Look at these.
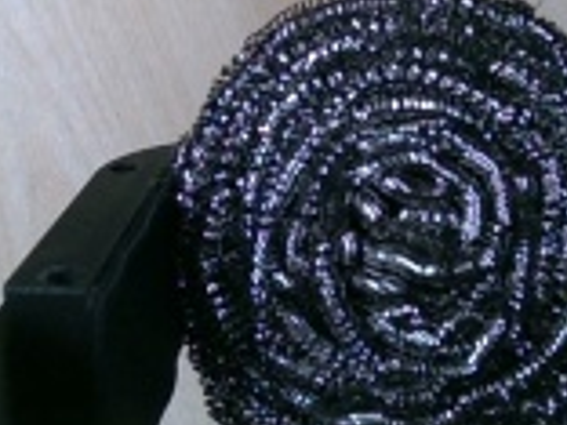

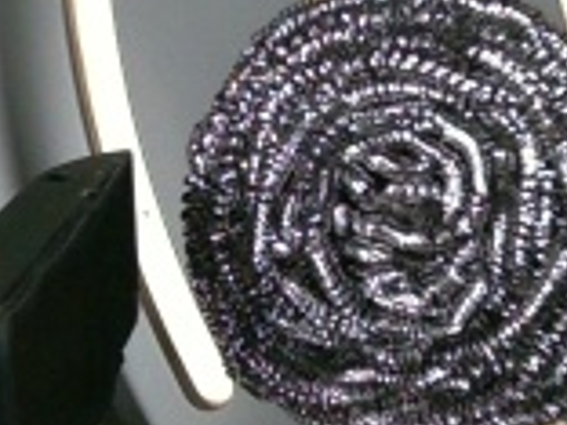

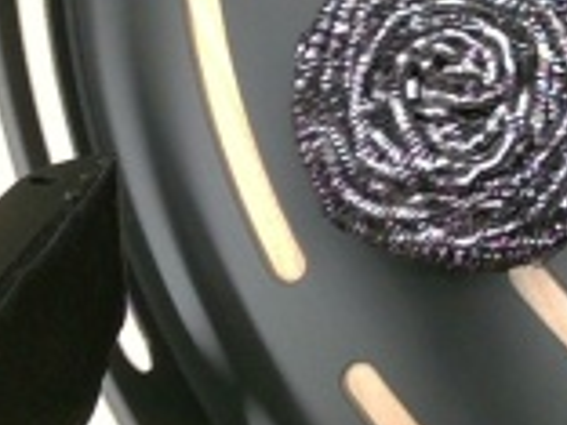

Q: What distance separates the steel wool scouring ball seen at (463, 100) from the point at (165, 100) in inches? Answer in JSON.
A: {"value_in": 2.8}
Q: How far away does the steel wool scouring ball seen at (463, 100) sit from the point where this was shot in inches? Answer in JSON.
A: {"value_in": 5.0}
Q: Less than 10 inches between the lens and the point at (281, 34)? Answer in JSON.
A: {"value": true}
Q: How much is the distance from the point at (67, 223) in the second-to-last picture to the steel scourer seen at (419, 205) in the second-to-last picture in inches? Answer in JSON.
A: {"value_in": 1.6}
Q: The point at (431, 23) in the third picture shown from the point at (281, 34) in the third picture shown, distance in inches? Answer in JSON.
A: {"value_in": 1.9}
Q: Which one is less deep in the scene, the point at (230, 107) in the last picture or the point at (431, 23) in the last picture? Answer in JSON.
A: {"value": "point at (431, 23) in the last picture"}
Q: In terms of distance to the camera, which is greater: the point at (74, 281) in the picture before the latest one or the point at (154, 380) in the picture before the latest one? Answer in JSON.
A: {"value": "point at (154, 380) in the picture before the latest one"}
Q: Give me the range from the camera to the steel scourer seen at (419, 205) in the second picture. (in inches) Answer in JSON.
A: {"value_in": 3.7}
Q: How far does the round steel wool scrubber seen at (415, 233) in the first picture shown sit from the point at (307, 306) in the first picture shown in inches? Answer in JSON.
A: {"value_in": 0.5}
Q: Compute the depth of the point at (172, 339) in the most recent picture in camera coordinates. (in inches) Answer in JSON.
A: {"value_in": 6.7}
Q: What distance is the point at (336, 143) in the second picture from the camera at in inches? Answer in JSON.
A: {"value_in": 3.7}
